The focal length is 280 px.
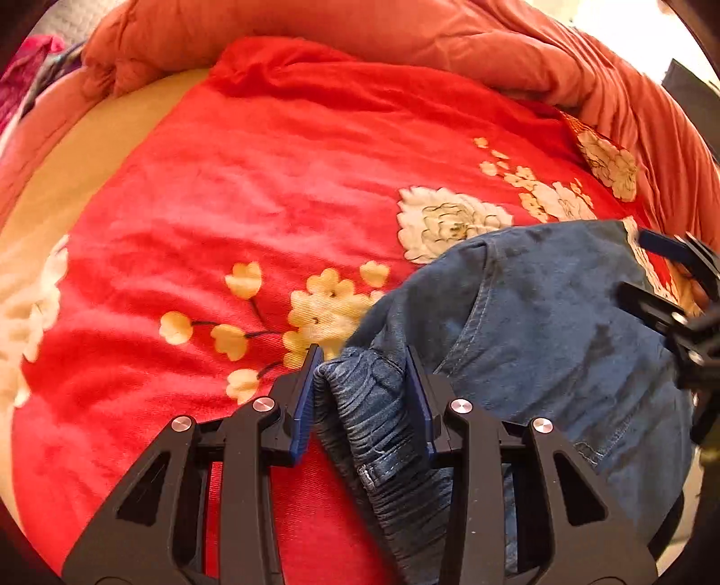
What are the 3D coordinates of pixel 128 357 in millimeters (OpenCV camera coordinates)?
(-108, 33, 92)

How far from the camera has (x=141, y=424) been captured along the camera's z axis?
8.0 cm

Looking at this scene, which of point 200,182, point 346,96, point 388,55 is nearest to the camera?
point 200,182

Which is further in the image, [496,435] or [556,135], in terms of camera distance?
[556,135]

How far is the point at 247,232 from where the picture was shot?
0.452ft

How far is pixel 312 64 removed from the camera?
245 mm

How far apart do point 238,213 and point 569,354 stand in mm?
205

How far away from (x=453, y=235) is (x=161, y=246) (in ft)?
0.59

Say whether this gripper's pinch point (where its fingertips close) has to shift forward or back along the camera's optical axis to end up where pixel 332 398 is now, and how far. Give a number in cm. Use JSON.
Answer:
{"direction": "back", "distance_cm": 2.9}

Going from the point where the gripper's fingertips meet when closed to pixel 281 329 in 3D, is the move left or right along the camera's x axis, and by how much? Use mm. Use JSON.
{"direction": "left", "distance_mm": 35}

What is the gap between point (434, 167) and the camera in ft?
0.72

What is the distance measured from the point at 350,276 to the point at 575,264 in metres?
0.18

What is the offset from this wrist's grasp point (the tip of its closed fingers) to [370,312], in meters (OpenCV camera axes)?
(0.006, -0.023, 0.002)

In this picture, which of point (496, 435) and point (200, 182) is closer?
point (496, 435)

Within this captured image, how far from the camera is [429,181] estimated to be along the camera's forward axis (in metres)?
0.21

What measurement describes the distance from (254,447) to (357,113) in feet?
0.97

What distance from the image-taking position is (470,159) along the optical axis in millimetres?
246

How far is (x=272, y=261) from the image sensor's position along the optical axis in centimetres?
13.4

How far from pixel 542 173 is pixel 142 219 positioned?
40.4 centimetres

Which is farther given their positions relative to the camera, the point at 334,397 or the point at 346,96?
the point at 346,96

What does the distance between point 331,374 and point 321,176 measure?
5.35 inches

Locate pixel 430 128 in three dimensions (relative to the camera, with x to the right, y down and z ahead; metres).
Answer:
(0.079, -0.177, 0.265)

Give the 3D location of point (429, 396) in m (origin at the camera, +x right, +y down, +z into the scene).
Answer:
(0.023, 0.035, 0.083)

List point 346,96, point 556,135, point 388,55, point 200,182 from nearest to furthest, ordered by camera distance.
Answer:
point 200,182, point 346,96, point 388,55, point 556,135

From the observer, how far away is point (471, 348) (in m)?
0.12

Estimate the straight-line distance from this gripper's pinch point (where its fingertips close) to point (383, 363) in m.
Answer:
0.02

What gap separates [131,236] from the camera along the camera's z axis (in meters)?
0.12
